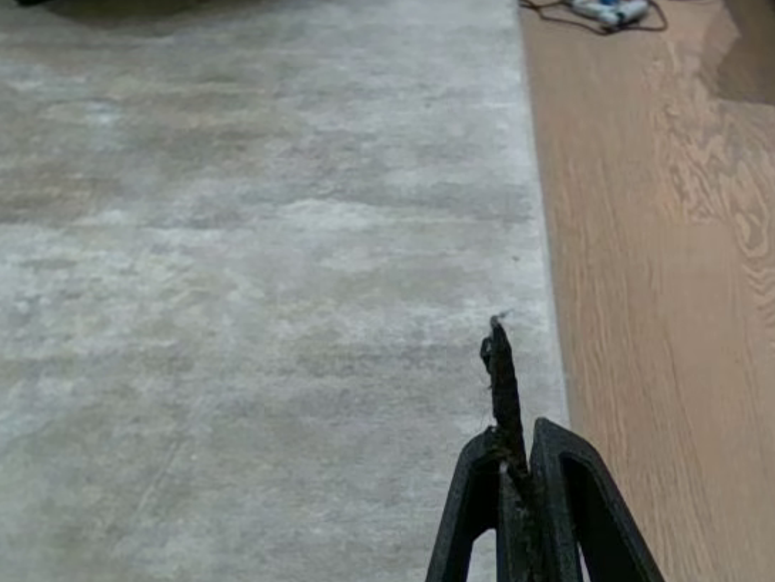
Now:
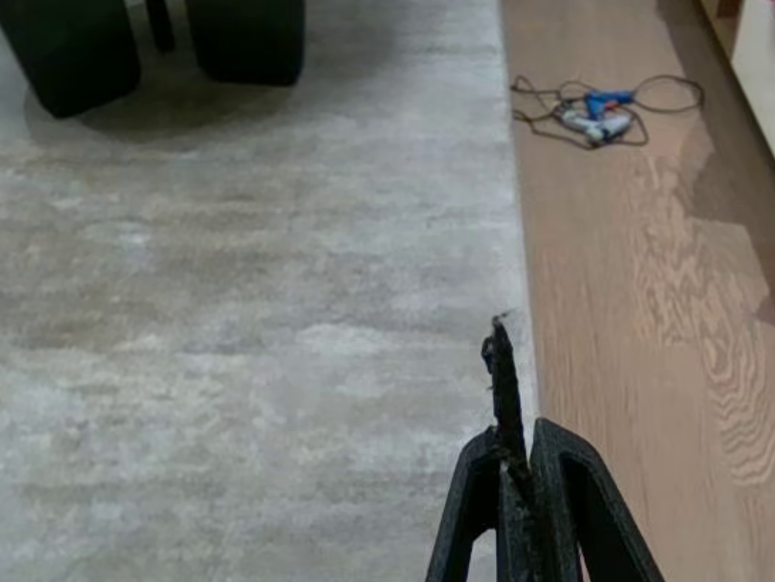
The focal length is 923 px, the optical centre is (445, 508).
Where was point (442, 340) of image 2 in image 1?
[442, 215]
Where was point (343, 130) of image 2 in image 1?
[334, 16]
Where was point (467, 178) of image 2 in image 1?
[469, 61]
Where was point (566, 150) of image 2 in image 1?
[578, 35]
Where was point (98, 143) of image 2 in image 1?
[66, 28]
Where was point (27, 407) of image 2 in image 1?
out of view
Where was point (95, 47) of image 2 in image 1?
out of view
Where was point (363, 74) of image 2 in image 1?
out of view
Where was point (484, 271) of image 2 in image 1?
[488, 148]
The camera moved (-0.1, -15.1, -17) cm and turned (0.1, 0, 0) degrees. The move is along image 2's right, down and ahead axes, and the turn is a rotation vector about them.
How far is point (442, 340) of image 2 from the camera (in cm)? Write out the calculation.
In image 1: (442, 215)
Lens distortion: small
With the camera's turn undone = (442, 215) rotated by (-0.1, 0, 0) degrees = (442, 217)
Disparity in y = 217 - 340 = -123 px
Pixels from centre = 217 - 508 = -291 px
Depth = (focal length × move down - pixels from centre × move ahead) / disparity = (923 × (-15.1) - (-291) × (-17)) / (-123) = (-13937.3 - 4947) / (-123) = -18884.3 / (-123) = 153.5 cm
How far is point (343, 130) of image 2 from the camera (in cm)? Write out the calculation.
In image 1: (334, 16)
Lens distortion: small
With the camera's turn undone = (334, 16) rotated by (-0.1, 0, 0) degrees = (334, 18)
Disparity in y = 18 - 130 = -112 px
Pixels from centre = 18 - 508 = -490 px
Depth = (focal length × move down - pixels from centre × move ahead) / disparity = (923 × (-15.1) - (-490) × (-17)) / (-112) = (-13937.3 - 8330) / (-112) = -22267.3 / (-112) = 198.8 cm
